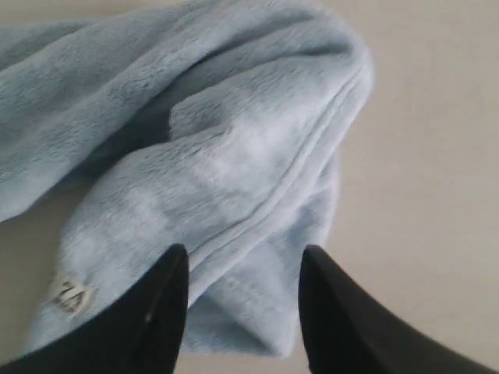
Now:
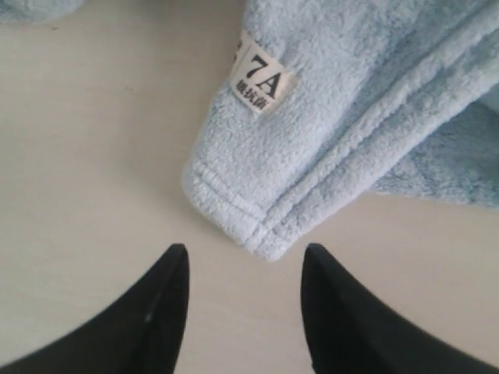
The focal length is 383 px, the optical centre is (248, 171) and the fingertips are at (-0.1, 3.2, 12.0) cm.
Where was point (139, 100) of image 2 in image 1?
out of view
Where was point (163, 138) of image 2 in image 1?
out of view
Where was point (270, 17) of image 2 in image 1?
[74, 258]
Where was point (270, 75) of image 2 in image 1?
[76, 293]
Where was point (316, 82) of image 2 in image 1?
[107, 296]
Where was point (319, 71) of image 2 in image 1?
[109, 289]
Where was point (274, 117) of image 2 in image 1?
[82, 317]
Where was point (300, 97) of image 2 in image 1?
[97, 305]
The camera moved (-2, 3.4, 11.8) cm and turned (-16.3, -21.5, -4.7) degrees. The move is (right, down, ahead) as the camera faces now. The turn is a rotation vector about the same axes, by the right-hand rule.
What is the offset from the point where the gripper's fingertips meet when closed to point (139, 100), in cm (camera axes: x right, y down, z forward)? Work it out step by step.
Match in image 1: out of view, so can't triangulate
Estimated depth: about 19.3 cm
Right of the camera = (x - centre x) * depth / focal length = (139 - 248) * 19.3 / 383 = -5.5 cm
Down from the camera = (y - centre y) * depth / focal length = (100 - 171) * 19.3 / 383 = -3.6 cm
From the fingertips = (right, down, depth) - fingertips = (-5.5, -3.6, 19.3) - (-0.1, 3.2, 12.0) = (-5.4, -6.8, 7.3) cm
Between the fingers? no
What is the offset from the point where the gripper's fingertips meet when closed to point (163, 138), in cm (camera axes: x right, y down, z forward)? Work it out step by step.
Match in image 1: out of view, so can't triangulate
Estimated depth: about 19.3 cm
Right of the camera = (x - centre x) * depth / focal length = (163 - 248) * 19.3 / 383 = -4.3 cm
Down from the camera = (y - centre y) * depth / focal length = (138 - 171) * 19.3 / 383 = -1.7 cm
From the fingertips = (right, down, depth) - fingertips = (-4.3, -1.7, 19.3) - (-0.1, 3.2, 12.0) = (-4.2, -4.9, 7.3) cm
Between the fingers? no
